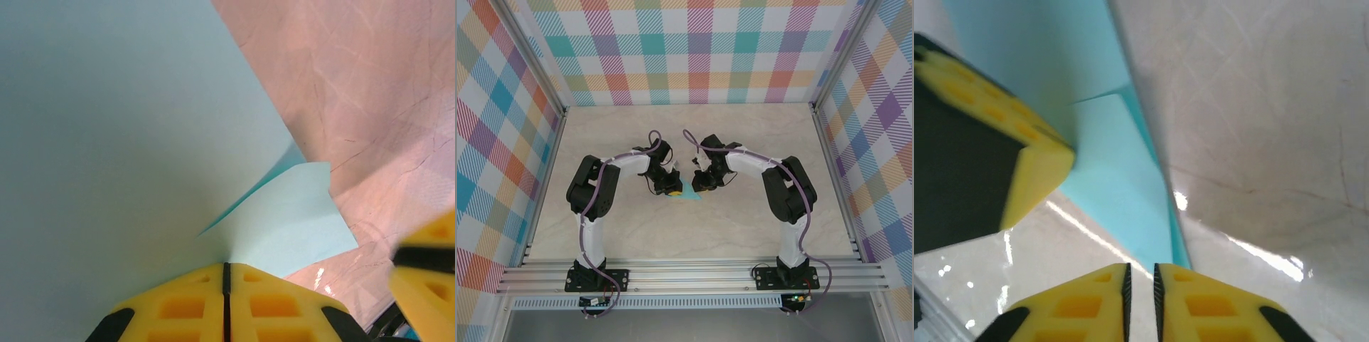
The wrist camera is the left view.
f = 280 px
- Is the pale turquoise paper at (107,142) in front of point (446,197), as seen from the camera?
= yes
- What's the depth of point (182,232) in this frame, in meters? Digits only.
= 0.073
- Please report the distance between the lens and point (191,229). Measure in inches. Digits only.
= 2.9
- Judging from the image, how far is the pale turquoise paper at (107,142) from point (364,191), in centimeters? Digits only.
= 11.9
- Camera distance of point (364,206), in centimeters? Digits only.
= 14.0
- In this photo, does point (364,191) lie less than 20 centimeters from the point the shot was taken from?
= yes
